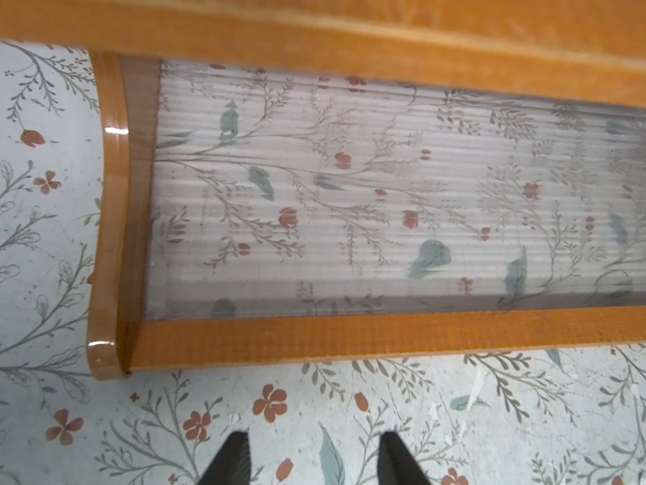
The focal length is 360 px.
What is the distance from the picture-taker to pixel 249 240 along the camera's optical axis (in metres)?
0.202

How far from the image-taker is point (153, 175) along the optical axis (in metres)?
0.198

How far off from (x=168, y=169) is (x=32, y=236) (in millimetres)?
74

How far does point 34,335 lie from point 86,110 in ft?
0.385

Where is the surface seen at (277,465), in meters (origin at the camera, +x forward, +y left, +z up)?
(0.175, 0.023, -0.102)

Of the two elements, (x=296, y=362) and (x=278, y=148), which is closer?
(x=296, y=362)

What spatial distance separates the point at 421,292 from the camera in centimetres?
21.8

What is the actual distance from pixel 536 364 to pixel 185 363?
20.1 cm

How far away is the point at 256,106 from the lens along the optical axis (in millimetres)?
227

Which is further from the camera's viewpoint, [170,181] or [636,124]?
[636,124]

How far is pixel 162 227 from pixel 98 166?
48 millimetres

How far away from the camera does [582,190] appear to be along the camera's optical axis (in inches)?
10.55

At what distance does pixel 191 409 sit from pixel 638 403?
0.267 metres

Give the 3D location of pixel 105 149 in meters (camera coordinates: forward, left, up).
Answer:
(0.152, 0.094, 0.037)

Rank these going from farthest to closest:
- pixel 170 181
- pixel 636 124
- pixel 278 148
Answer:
pixel 636 124
pixel 278 148
pixel 170 181

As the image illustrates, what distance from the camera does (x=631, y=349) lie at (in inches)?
9.51

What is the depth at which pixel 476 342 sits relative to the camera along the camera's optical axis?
0.625 feet

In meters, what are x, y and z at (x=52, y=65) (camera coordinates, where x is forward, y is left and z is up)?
(0.205, 0.158, 0.096)

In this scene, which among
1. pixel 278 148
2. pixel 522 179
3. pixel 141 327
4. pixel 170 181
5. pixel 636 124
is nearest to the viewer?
pixel 141 327

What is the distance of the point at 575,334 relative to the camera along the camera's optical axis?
0.205 m

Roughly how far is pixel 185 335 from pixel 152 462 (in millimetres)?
59

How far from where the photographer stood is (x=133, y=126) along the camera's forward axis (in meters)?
0.160

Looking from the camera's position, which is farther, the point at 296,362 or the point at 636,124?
the point at 636,124
